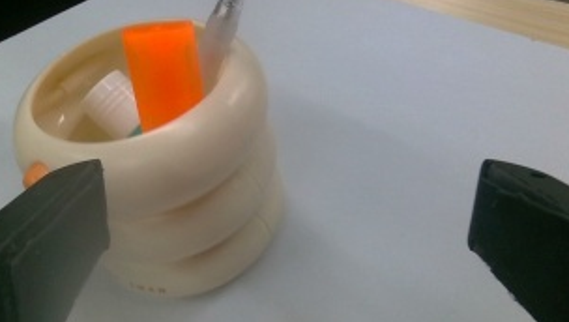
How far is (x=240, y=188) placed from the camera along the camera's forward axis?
160 millimetres

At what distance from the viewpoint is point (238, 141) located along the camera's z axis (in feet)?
0.471

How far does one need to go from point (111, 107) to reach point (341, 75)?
17.3cm

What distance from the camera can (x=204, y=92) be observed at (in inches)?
5.75

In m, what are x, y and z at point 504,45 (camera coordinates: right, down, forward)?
(0.156, -0.082, 0.300)

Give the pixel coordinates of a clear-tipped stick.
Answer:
(223,14)

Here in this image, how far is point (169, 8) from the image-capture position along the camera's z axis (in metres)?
0.391

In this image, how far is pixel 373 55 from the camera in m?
0.307

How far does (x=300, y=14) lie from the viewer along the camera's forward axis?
0.357 m

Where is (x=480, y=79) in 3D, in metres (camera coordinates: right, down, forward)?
(0.129, -0.054, 0.279)

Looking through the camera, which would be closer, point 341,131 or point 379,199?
point 379,199

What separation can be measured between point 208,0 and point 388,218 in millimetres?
290

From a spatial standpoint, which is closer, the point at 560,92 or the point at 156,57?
the point at 156,57

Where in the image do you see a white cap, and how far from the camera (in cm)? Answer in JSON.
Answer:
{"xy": [109, 98], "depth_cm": 17.4}

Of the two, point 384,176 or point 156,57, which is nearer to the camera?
point 156,57

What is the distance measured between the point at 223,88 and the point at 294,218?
0.325ft

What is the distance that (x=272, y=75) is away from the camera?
0.994ft

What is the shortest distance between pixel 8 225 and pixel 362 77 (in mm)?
259

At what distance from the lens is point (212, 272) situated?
177mm
